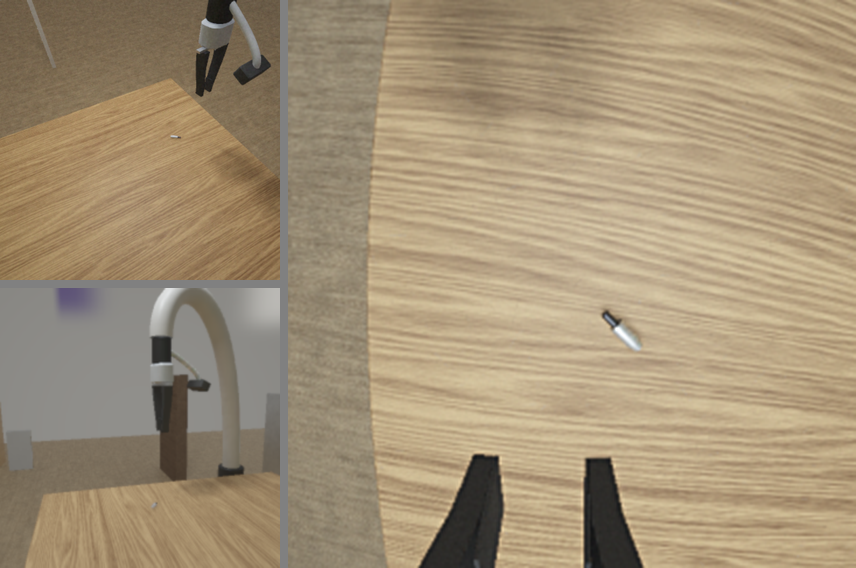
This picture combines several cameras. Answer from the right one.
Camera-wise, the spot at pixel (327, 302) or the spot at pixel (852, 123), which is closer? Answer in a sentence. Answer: Of the two, the spot at pixel (327, 302) and the spot at pixel (852, 123), the one nearest the camera is the spot at pixel (852, 123).
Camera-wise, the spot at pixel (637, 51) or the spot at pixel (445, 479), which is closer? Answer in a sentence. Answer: Of the two, the spot at pixel (637, 51) and the spot at pixel (445, 479), the one nearest the camera is the spot at pixel (637, 51).
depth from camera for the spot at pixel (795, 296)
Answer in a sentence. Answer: In camera coordinates, the spot at pixel (795, 296) has a depth of 12.5 inches.
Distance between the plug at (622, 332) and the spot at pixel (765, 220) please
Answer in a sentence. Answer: The direct distance between the plug at (622, 332) and the spot at pixel (765, 220) works out to 4.4 inches.
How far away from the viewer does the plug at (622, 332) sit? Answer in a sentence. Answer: The scene depth at the plug at (622, 332) is 12.5 inches.
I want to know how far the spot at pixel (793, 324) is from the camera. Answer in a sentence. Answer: In camera coordinates, the spot at pixel (793, 324) has a depth of 12.8 inches.
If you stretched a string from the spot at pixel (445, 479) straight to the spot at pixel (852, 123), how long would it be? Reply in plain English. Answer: Straight-line distance, the spot at pixel (445, 479) to the spot at pixel (852, 123): 15.1 inches.
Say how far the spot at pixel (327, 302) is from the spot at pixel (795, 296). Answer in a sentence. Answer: The estimated distance from the spot at pixel (795, 296) to the spot at pixel (327, 302) is 41.1 inches.
